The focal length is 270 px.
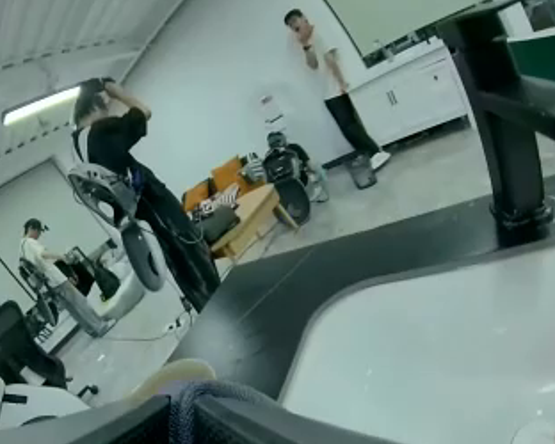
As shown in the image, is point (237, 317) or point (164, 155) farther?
point (164, 155)

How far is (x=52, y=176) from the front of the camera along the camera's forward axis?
338.7cm

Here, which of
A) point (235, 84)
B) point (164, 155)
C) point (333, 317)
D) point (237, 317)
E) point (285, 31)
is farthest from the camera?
point (164, 155)

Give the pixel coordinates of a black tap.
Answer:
(518, 116)

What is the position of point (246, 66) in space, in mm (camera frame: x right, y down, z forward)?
(-275, -1882, 3137)

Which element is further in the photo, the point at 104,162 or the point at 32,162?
the point at 32,162

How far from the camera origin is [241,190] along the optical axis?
3.357 meters

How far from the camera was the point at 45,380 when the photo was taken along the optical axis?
99.2 centimetres

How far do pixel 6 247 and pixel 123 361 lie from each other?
2865 mm

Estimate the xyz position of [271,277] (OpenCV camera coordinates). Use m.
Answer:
(-0.007, 0.079, 0.385)

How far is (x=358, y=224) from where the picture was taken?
202.6cm

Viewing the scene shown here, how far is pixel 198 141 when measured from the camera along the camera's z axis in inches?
147.65

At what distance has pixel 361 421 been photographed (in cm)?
16.6

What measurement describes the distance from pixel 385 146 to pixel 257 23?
1932mm

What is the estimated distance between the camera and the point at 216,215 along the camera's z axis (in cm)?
174.5

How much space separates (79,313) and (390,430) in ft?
10.401

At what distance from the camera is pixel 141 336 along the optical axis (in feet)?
6.590

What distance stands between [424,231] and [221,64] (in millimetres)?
3572
